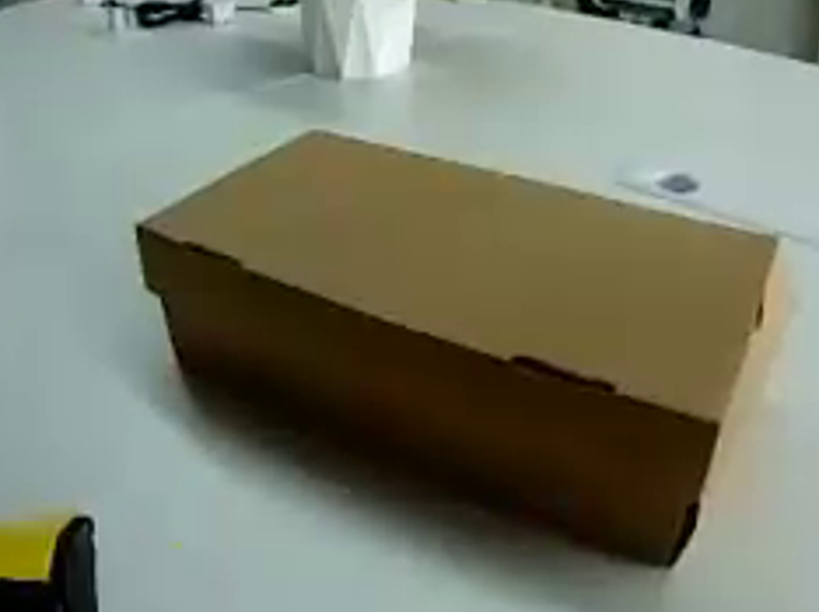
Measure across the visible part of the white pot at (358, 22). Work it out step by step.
True size: about 13.4 cm
Opposite edges: (304, 31), (412, 26)
Size in the image = sqrt((412 - 304)^2 + (31 - 26)^2) = 108 px
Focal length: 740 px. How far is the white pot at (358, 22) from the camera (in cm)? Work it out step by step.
Distance from the camera = focal length * true size / size in the image = 740 * 13.4 / 108 = 91.8 cm
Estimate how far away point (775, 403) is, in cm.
38.6
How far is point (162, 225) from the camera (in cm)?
35.1
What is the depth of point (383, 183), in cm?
40.5
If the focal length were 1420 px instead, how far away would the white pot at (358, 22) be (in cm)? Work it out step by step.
Distance from the camera = focal length * true size / size in the image = 1420 * 13.4 / 108 = 176.2 cm
